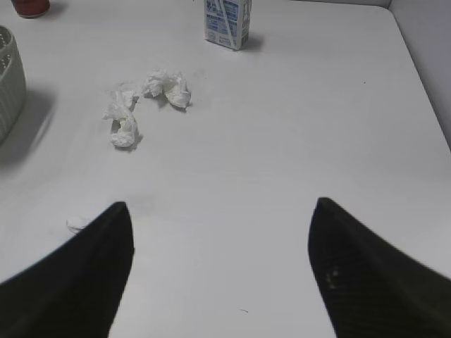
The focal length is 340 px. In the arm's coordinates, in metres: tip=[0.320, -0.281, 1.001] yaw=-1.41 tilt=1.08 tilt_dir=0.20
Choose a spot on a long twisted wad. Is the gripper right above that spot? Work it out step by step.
Long twisted wad: at (125, 108)
Spot straight below the gripper: below the image
Error right in the image ≈ -0.139 m
Error up in the image ≈ 0.280 m
Image right, in the arm's axes = (cos(yaw), sin(yaw)) = (cos(-1.41), sin(-1.41)) = (0.160, -0.987)
Image up, in the arm's axes = (-sin(yaw), cos(yaw)) = (0.987, 0.160)
Move = error right × image right + error up × image up = -0.139 × (0.160, -0.987) + 0.280 × (0.987, 0.160) = (0.254, 0.182) m
Target = tip + move = (0.320, -0.281) + (0.254, 0.182) = (0.574, -0.099) m
Distance to move = √(0.254² + 0.182²) = 0.312 m
Lined up (within 0.02 m)? 0.312 ≥ 0.02, so no
